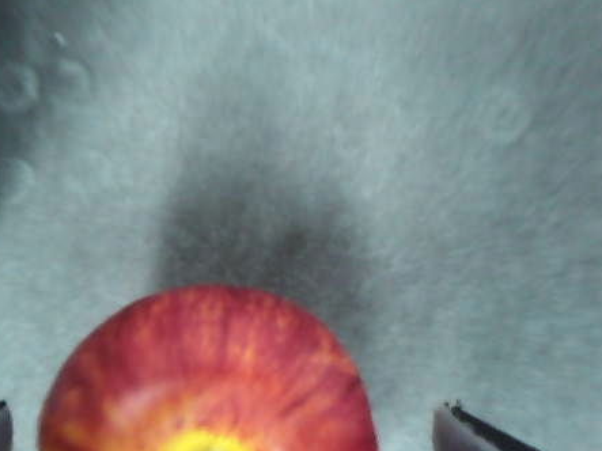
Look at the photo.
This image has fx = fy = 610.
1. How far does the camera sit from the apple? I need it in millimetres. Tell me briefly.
I'd say 114 mm.
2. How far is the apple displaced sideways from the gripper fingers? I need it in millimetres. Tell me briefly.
It comes to 4 mm left.
